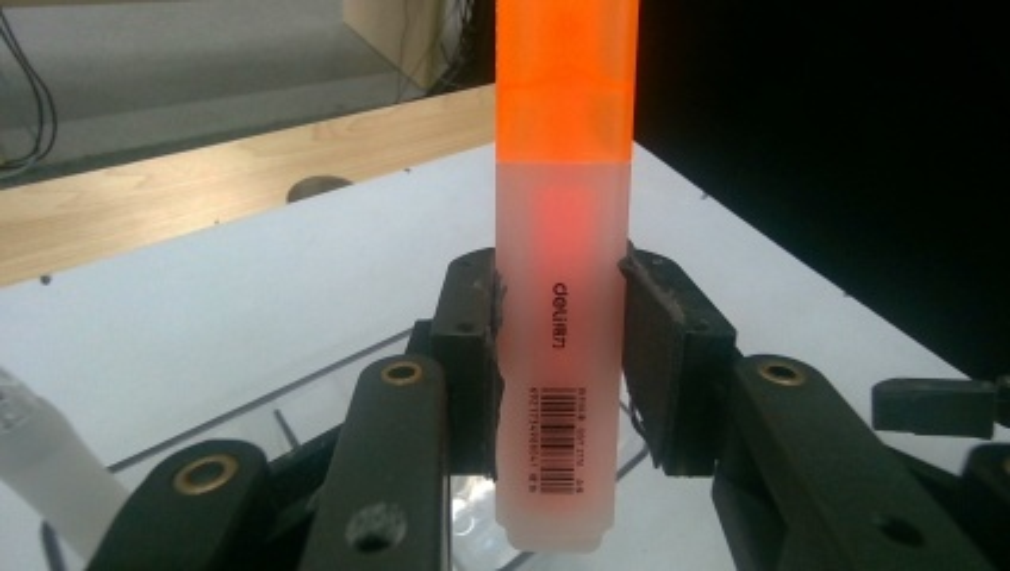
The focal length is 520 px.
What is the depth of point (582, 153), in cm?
9.2
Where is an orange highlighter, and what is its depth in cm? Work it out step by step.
Pixel: (565, 39)
Edge pixels: (498, 272), (619, 277)
Span in the image = √((619 − 498)² + (277 − 272)²) = 121 px
True span ≈ 2.2 cm
Distance from the camera = focal length × true span / span in the image = 520 × 2.2 / 121 = 9.5 cm
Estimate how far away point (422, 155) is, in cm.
40.6
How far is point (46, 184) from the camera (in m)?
0.31
